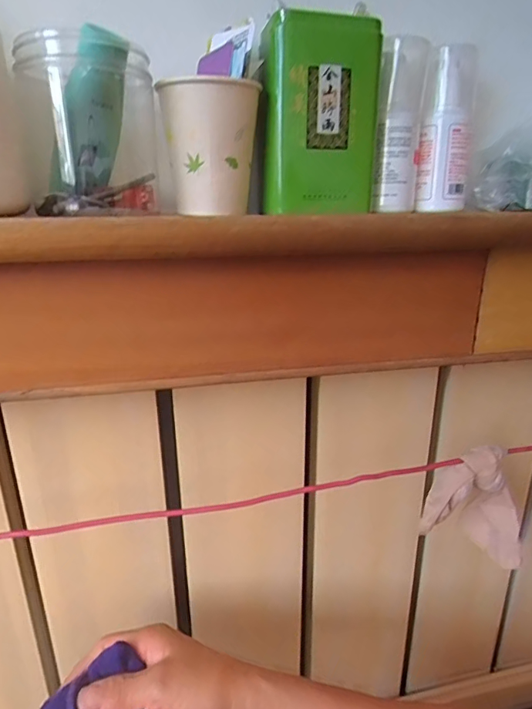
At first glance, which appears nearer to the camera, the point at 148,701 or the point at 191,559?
the point at 148,701

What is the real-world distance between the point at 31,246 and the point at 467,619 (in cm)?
59.8

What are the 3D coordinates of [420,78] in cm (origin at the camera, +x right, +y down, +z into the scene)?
(11.6, -20.7, 33.9)

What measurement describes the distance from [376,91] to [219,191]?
0.132 m

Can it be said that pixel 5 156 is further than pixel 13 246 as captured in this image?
Yes

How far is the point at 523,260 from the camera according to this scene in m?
0.306

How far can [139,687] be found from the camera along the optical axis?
0.305 m

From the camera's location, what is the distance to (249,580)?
425 millimetres

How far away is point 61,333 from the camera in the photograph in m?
0.264

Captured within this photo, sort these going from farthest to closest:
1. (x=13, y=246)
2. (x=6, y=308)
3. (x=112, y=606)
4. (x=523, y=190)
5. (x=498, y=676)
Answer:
(x=498, y=676) > (x=112, y=606) > (x=523, y=190) > (x=6, y=308) > (x=13, y=246)

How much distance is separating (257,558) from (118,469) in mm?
160

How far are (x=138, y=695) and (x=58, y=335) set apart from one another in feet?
0.805

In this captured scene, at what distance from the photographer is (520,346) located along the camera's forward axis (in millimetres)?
337

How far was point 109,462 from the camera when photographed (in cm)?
35.5

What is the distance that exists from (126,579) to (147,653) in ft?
0.241

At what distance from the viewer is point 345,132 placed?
1.045 feet

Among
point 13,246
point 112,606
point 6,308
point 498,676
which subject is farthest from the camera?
point 498,676

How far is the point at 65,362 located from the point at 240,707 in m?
0.260

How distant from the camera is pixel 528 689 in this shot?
1.815ft

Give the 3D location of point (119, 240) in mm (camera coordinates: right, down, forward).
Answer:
(-76, -59, 235)

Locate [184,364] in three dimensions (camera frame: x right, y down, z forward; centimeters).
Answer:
(-5.2, 0.7, 28.8)

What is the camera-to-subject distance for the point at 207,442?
1.205 ft

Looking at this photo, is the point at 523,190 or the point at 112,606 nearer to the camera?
the point at 523,190
